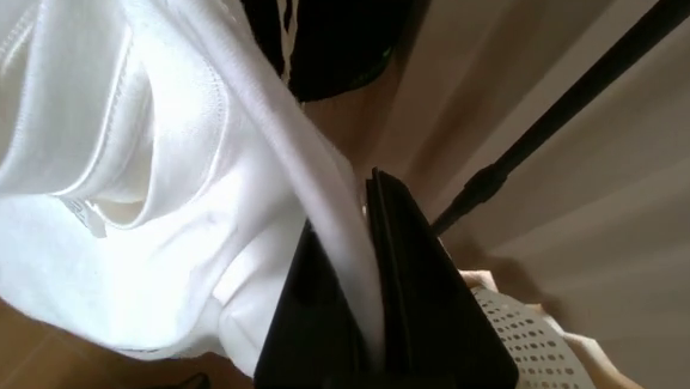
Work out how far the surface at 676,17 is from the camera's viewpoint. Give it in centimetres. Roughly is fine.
26

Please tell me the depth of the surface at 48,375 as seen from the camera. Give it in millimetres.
1005

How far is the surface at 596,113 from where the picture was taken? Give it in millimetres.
643

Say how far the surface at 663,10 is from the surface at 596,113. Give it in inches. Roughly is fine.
17

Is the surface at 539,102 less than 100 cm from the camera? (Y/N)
Y

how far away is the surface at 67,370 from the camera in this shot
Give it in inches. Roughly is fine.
40

